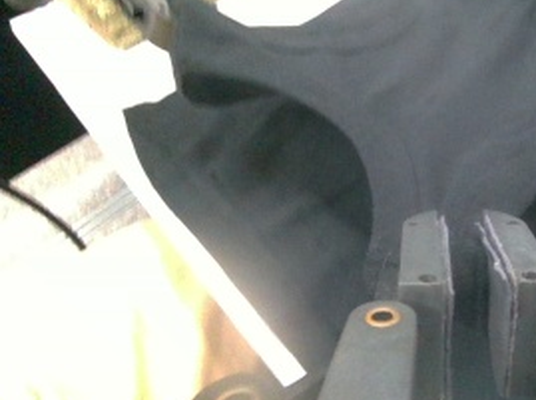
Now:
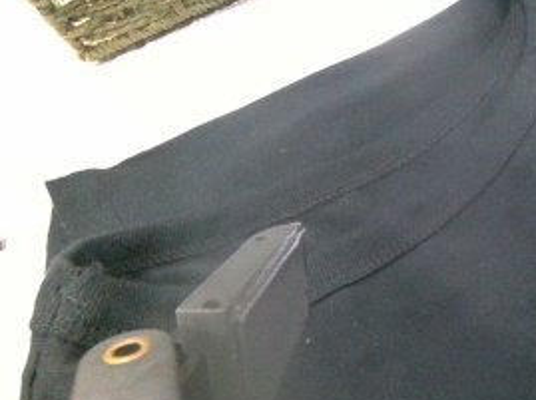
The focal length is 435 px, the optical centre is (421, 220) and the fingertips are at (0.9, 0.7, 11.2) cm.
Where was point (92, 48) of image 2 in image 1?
[119, 42]
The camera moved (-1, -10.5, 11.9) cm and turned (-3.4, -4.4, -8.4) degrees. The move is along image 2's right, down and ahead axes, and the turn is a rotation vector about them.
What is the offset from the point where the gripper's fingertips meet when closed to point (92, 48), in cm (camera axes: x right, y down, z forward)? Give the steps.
In image 1: (119, 42)
Lens distortion: small
With the camera's turn undone = (119, 42) rotated by (3.4, 4.4, 8.4) degrees = (188, -19)
Shift in x = 188 - 92 = 96 px
Pixels from centre = 188 - 421 = -233 px
Depth = (focal length · move right - pixels from centre · move ahead) / shift = (435 · (-1) - (-233) · 11.9) / 96 = (-435 - (-2772.7)) / 96 = 2337.7 / 96 = 24.4 cm
Right of the camera ≈ -18.7 cm
Down from the camera ≈ -9.8 cm
Offset = (right, down, depth) - fingertips = (-18.7, -9.8, 24.4) - (0.9, 0.7, 11.2) = (-19.6, -10.5, 13.2) cm
Between the fingers? no
